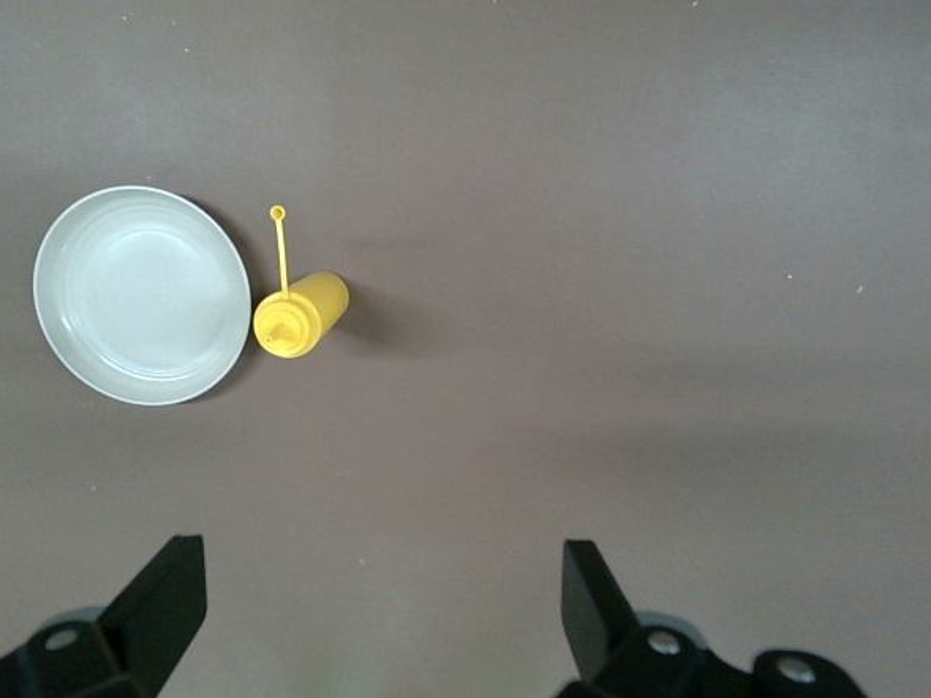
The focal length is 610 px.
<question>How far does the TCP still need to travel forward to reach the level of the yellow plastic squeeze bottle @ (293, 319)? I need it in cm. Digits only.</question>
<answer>25.3</answer>
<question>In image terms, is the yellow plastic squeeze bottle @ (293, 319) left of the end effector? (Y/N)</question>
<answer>Y.</answer>
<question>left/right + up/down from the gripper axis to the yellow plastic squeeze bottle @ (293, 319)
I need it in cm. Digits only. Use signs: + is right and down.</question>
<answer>-7.8, -3.8</answer>
